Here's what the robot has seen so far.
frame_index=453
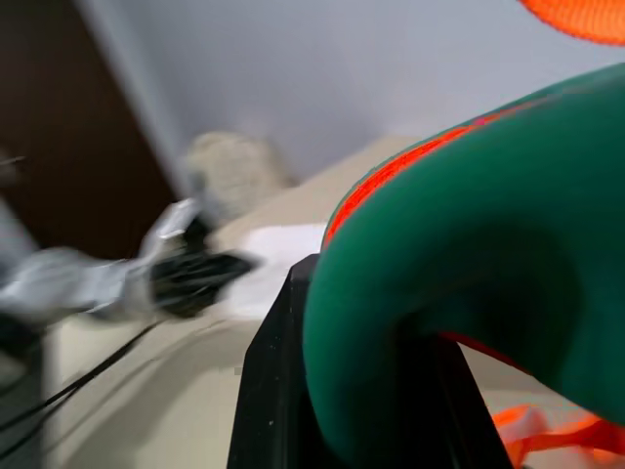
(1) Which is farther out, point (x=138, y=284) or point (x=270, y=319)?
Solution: point (x=138, y=284)
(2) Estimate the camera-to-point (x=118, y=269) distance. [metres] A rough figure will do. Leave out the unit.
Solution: 0.36
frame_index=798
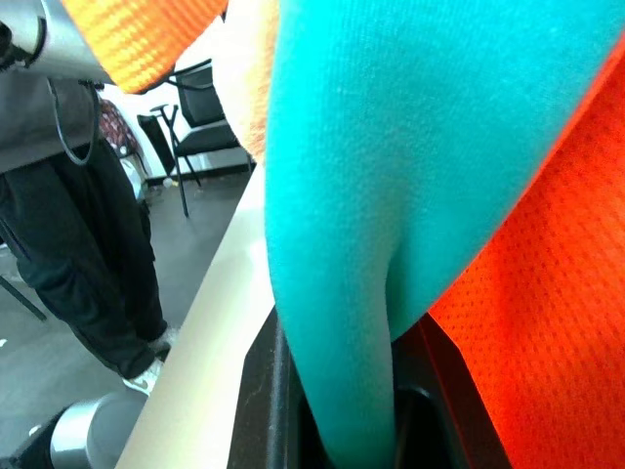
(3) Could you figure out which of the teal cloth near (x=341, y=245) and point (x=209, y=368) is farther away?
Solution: point (x=209, y=368)
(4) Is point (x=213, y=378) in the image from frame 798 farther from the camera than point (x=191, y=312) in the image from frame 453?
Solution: no
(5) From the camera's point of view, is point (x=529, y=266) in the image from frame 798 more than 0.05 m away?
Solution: yes
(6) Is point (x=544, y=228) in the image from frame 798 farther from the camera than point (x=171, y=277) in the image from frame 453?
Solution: no
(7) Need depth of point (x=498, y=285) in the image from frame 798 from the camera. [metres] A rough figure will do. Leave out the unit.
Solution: 0.09
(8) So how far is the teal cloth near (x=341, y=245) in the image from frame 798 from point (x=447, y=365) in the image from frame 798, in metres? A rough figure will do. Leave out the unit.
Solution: 0.03
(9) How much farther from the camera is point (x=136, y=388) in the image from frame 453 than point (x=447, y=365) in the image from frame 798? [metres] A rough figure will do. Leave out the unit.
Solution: 0.33
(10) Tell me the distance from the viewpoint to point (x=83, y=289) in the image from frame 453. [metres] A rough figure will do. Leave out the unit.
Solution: 0.37
